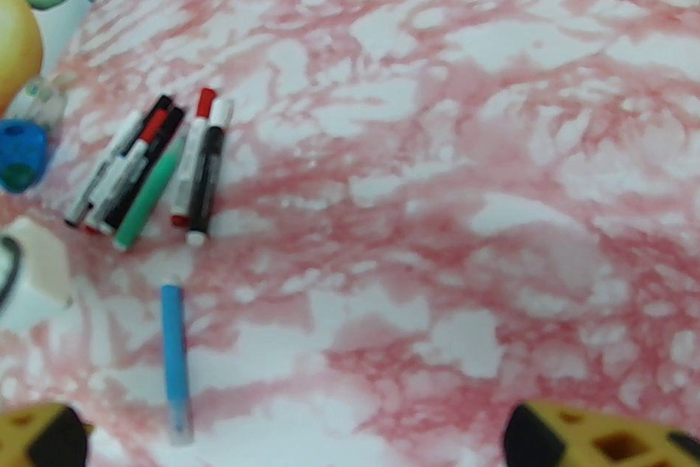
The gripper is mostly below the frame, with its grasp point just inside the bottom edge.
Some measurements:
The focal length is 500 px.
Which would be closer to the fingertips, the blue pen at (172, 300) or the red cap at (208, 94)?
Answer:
blue pen
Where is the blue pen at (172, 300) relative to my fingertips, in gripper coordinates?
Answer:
98 mm left; 152 mm down; 236 mm forward
